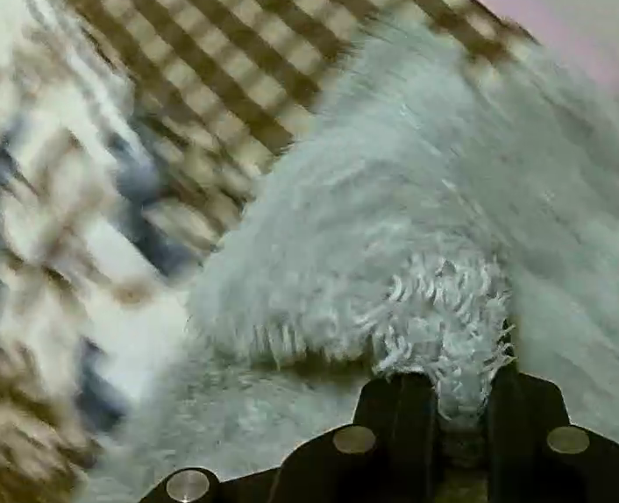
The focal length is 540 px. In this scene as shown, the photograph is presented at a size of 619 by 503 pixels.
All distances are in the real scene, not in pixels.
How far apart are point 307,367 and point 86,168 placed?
237mm

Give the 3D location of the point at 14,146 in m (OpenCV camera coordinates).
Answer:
(-0.217, -0.065, 0.342)

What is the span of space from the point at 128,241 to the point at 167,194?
1.36 inches

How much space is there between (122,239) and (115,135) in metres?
0.064

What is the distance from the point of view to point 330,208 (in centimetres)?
13.0

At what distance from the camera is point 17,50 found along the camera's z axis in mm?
363

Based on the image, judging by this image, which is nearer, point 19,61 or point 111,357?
point 111,357

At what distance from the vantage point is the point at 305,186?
0.136 m

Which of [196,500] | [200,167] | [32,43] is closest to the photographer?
[196,500]

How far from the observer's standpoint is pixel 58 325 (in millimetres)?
305

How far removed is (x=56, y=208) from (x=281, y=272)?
243 millimetres

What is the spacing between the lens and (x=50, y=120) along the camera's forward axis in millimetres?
331

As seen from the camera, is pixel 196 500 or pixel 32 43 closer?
pixel 196 500

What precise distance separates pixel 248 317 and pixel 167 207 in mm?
166

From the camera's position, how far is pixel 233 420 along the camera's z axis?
0.141 metres

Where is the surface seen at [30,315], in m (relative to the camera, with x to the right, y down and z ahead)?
(-0.184, 0.044, 0.315)

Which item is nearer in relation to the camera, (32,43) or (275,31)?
(275,31)

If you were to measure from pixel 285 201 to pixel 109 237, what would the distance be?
0.633 ft

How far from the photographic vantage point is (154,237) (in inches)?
11.21

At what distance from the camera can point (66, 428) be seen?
11.65 inches

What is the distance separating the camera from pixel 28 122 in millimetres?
340

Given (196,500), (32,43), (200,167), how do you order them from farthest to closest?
1. (32,43)
2. (200,167)
3. (196,500)

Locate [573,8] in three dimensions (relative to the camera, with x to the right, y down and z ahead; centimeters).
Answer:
(40.9, -39.2, 72.7)
